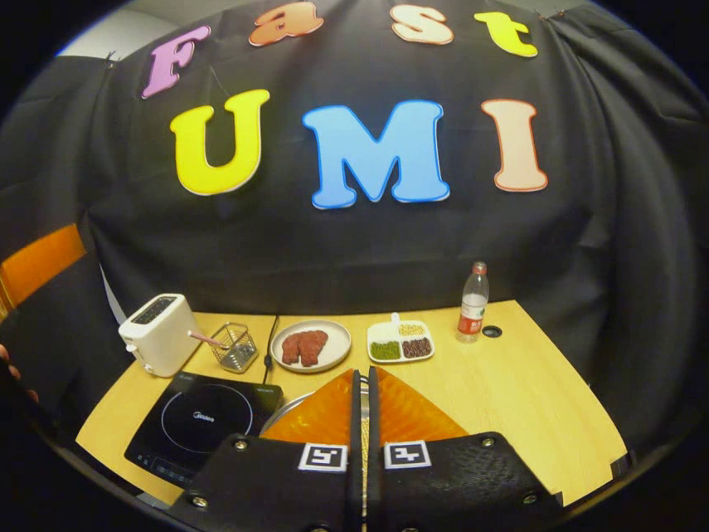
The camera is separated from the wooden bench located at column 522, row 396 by 0.400 meters.
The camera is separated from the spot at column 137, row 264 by 0.692 meters.
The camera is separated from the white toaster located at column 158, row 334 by 0.491 meters.
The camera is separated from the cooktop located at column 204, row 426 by 0.330 meters.
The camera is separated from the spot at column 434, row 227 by 0.666 meters.
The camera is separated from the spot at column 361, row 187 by 0.639 meters.
